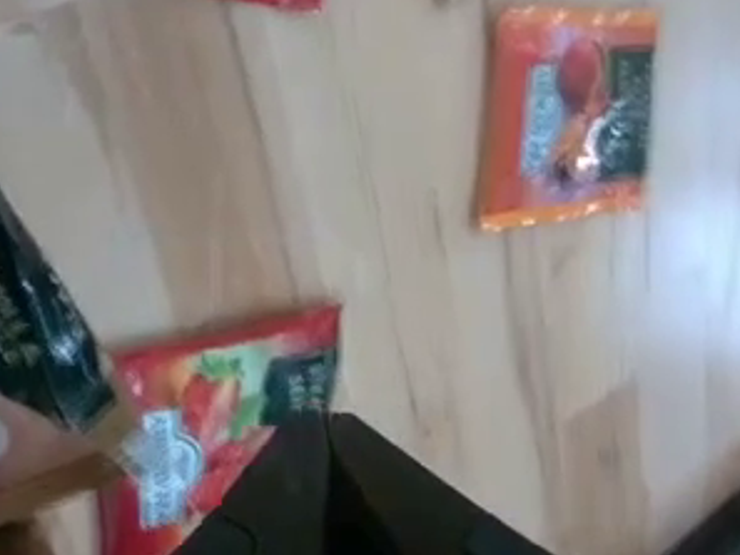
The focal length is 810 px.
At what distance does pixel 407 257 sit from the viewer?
23.9cm

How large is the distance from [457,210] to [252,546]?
188 mm

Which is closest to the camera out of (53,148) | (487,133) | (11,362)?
(11,362)

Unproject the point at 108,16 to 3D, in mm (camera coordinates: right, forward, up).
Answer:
(-56, 167, 56)

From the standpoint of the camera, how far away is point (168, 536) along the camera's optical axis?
0.20 metres

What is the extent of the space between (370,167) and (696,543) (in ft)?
0.90

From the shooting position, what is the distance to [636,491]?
0.36 m

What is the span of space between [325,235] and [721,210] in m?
0.19

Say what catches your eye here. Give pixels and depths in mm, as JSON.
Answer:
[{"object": "red sachet", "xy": [220, 434], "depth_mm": 207}]

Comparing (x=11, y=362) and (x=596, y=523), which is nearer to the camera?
(x=11, y=362)

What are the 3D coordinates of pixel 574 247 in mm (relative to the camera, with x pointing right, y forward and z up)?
(67, 286, 10)

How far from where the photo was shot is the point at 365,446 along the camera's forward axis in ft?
0.31

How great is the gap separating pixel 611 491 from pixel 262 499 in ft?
0.97

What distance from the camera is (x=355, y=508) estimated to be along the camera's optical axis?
8.3 cm

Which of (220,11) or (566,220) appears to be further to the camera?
(566,220)

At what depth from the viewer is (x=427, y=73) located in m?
0.23

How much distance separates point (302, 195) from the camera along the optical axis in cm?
21.0

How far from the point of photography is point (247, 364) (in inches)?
8.20
